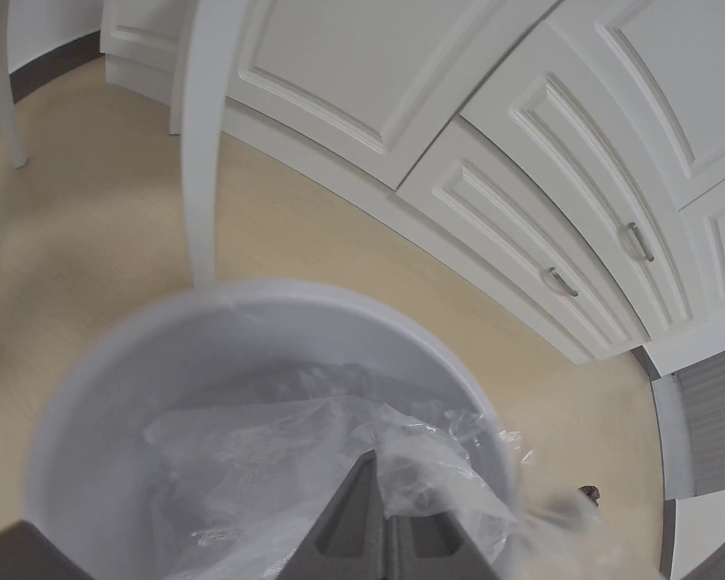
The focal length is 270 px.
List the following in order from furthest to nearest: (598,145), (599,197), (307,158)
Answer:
1. (307,158)
2. (599,197)
3. (598,145)

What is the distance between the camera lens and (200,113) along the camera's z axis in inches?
5.42

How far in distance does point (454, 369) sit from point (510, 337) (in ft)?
1.78

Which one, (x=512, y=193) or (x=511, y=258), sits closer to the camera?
(x=512, y=193)

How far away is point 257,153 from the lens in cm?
49.8

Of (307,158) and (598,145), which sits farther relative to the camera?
(307,158)

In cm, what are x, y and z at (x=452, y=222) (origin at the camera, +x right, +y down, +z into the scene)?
(17.1, -13.3, 49.3)

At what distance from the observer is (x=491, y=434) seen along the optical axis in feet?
0.37

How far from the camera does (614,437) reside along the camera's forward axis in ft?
2.13

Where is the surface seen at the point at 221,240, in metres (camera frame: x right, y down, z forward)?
(-0.212, -0.078, 0.376)

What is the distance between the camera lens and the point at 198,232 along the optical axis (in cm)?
22.4

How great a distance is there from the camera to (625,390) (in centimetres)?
89.9

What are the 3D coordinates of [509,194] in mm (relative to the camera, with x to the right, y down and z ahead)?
(249, -170, 409)

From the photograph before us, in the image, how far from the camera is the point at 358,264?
47.1 cm

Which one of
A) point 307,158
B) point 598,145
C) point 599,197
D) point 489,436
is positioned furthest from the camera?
point 307,158

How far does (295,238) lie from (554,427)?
0.72 meters

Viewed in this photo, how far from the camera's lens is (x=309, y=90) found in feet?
1.26

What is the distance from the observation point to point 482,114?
0.33 meters

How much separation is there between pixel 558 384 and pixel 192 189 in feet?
2.82

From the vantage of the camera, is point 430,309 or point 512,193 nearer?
point 512,193

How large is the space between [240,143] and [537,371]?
86.7 centimetres

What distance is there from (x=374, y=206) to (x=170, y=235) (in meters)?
0.36

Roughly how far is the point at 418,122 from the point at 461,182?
0.405 ft
